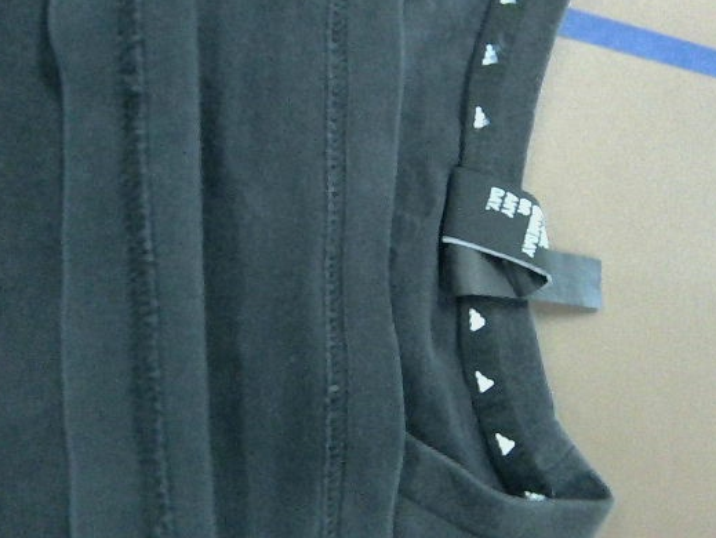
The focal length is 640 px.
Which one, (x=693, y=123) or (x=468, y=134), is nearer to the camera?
(x=468, y=134)

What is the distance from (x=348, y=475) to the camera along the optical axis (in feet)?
0.54

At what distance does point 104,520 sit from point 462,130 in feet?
0.45

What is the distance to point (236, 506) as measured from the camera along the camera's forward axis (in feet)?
0.53

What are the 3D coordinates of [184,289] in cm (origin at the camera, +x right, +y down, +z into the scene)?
(-4.0, 0.5, 14.7)

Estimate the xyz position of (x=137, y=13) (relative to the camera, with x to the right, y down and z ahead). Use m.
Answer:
(-0.049, -0.057, 0.142)

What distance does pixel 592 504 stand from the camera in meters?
0.18

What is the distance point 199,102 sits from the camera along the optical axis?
0.14m

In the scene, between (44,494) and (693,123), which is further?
(693,123)

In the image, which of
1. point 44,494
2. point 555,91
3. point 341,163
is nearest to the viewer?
point 44,494

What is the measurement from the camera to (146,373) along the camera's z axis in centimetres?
14.6

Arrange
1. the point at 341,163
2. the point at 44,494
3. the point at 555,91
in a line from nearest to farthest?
the point at 44,494 < the point at 341,163 < the point at 555,91

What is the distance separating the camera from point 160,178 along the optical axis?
0.475 ft

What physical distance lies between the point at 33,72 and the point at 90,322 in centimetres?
5.8

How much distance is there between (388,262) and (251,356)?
0.04m

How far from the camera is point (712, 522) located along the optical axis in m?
0.22

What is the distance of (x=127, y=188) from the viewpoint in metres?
0.14

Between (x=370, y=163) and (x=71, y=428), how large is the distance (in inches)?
3.82

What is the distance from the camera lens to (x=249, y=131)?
6.27 inches

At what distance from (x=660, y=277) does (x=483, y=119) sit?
0.272ft

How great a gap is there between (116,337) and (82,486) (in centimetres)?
3.4

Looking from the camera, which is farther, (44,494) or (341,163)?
(341,163)

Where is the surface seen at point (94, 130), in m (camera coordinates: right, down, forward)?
(-0.059, -0.031, 0.143)
